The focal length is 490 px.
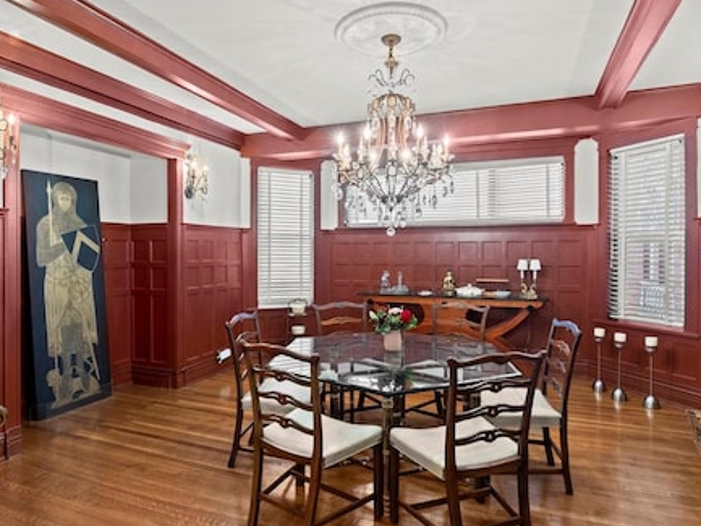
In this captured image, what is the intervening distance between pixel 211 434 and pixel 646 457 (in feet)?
10.1

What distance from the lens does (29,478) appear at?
3.04m

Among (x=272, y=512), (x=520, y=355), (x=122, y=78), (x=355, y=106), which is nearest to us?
(x=520, y=355)

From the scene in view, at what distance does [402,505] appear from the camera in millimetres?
2404

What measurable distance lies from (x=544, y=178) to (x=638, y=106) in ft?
3.89

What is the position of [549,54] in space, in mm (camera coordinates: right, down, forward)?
(1458, -1534, 3528)

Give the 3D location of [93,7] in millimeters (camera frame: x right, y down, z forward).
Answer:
(-1491, -1484, 2758)

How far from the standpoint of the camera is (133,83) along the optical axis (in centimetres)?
403

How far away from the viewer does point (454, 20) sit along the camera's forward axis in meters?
2.97

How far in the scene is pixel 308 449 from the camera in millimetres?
2412

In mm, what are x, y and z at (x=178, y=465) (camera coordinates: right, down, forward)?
(-1131, 1328, 3241)

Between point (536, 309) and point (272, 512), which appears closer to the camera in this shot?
point (272, 512)

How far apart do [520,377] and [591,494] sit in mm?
880

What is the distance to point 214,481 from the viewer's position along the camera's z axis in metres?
3.02

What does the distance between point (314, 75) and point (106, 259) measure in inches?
113

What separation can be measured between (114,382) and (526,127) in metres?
4.97

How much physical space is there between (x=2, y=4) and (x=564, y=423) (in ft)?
13.2

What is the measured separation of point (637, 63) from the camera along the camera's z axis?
3.42 m

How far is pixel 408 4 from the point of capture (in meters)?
2.75

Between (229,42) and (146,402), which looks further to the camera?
(146,402)

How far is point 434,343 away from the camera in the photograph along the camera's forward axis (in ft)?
11.8

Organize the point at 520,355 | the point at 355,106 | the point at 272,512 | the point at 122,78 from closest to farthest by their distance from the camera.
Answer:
the point at 520,355
the point at 272,512
the point at 122,78
the point at 355,106

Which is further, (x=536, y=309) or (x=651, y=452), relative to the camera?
(x=536, y=309)
